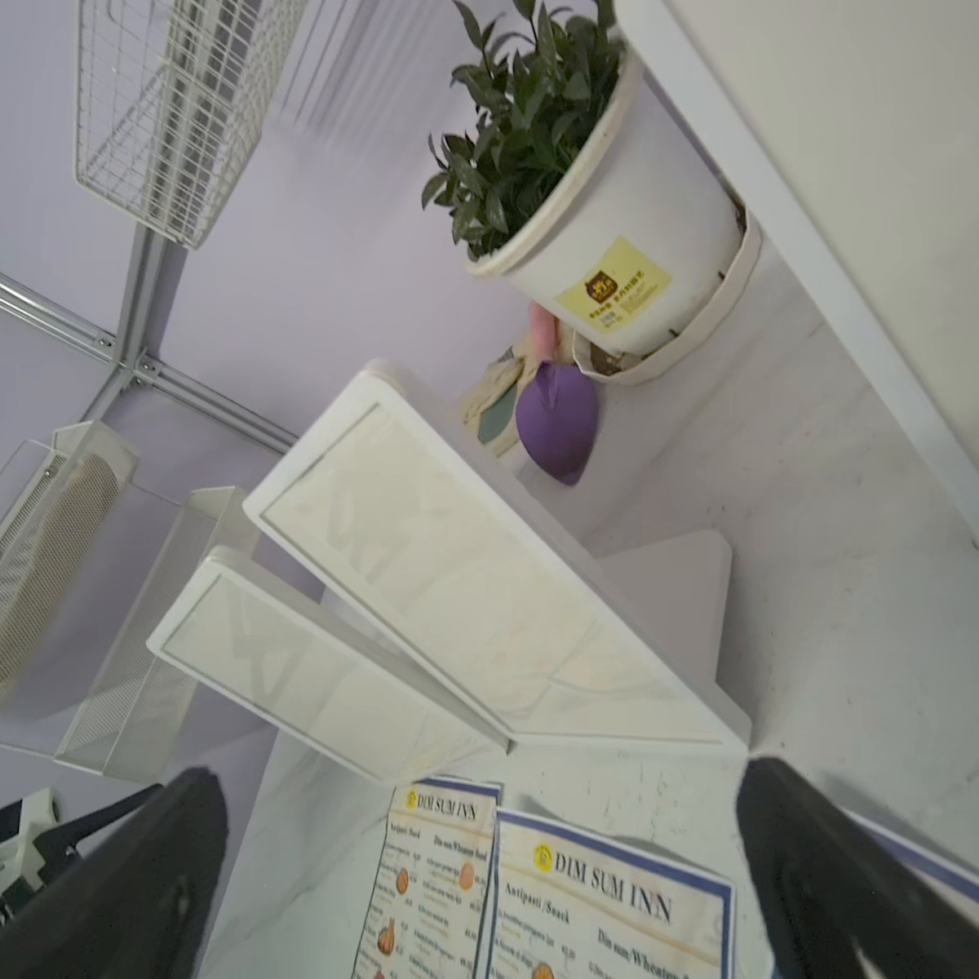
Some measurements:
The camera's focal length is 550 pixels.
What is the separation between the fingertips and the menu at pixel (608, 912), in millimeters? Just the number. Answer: 224
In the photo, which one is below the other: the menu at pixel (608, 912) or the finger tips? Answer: the menu at pixel (608, 912)
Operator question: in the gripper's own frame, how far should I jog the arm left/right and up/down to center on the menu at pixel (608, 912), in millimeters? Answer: right: 61, then down: 199
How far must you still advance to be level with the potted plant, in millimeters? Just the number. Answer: 295
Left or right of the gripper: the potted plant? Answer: right
